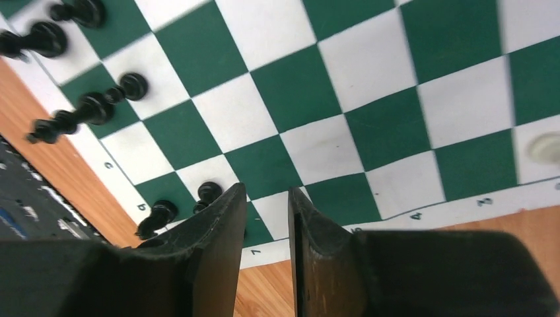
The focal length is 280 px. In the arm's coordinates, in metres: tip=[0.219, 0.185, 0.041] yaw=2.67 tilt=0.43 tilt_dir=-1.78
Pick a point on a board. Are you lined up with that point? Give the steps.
Board: pixel (378, 102)
Where the gripper would land: (272, 168)
Offset right in the image ≈ 0.055 m
Offset up in the image ≈ 0.042 m
Image right, in the arm's axes = (cos(yaw), sin(yaw)) = (cos(2.67), sin(2.67)) = (-0.891, 0.454)
Image up, in the arm's axes = (-sin(yaw), cos(yaw)) = (-0.454, -0.891)
Move = offset right × image right + offset up × image up = 0.055 × (-0.891, 0.454) + 0.042 × (-0.454, -0.891) = (-0.068, -0.012) m
New position = tip + move = (0.219, 0.185) + (-0.068, -0.012) = (0.151, 0.173) m
Length of the move = √((-0.068)² + (-0.012)²) = 0.069 m
Lined up (within 0.02 m)? 0.069 ≥ 0.02, so no
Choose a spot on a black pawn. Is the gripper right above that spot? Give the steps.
Black pawn: pixel (86, 12)
Where the gripper would land: (272, 168)
Offset right in the image ≈ -0.088 m
Offset up in the image ≈ 0.085 m
Image right, in the arm's axes = (cos(yaw), sin(yaw)) = (cos(2.67), sin(2.67)) = (-0.891, 0.454)
Image up, in the arm's axes = (-sin(yaw), cos(yaw)) = (-0.454, -0.891)
Move = offset right × image right + offset up × image up = -0.088 × (-0.891, 0.454) + 0.085 × (-0.454, -0.891) = (0.040, -0.116) m
New position = tip + move = (0.219, 0.185) + (0.040, -0.116) = (0.259, 0.069) m
Length of the move = √(0.040² + (-0.116)²) = 0.123 m
Lined up (within 0.02 m)? 0.123 ≥ 0.02, so no
